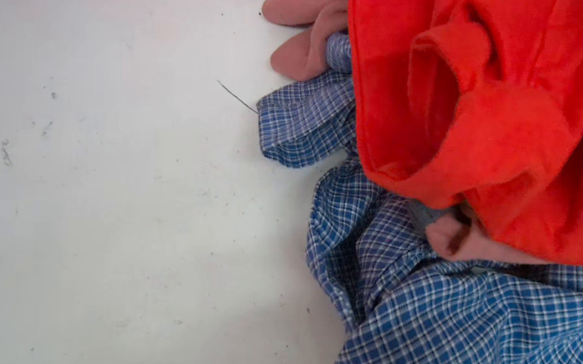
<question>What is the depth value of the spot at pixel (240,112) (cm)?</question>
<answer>The depth is 29.5 centimetres.</answer>
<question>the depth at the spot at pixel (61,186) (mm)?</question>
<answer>It's 279 millimetres away.</answer>
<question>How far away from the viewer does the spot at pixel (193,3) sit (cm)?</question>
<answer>Around 36.8 centimetres.</answer>
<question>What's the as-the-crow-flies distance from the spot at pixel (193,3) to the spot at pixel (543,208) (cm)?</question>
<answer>33.3 centimetres</answer>
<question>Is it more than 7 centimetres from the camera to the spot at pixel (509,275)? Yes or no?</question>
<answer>Yes.</answer>
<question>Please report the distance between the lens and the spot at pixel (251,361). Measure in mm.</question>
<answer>201 millimetres, roughly.</answer>
